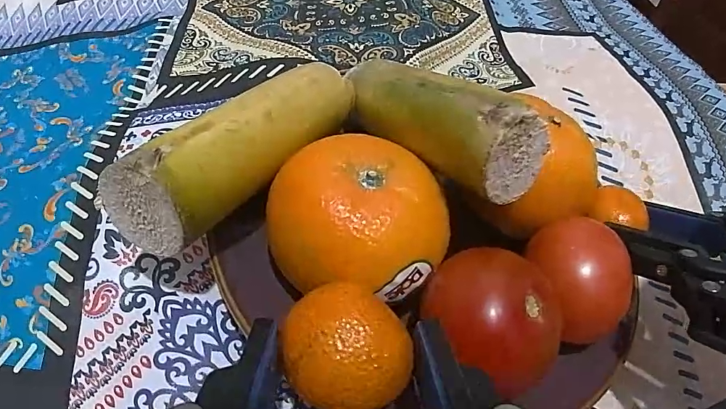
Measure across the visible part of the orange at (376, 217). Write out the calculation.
True span ≈ 5.9 cm
Endpoints: (266, 207), (448, 225)
Apparent span = sqrt((448 - 266)^2 + (225 - 207)^2) = 183 px
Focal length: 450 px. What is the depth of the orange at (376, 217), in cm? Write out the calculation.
Depth = focal length * true span / apparent span = 450 * 5.9 / 183 = 14.5 cm
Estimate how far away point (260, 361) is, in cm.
9.7
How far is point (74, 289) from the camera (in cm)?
15.1
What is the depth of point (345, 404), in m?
0.111
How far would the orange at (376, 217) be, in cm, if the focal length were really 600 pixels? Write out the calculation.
Depth = focal length * true span / apparent span = 600 * 5.9 / 183 = 19.3 cm
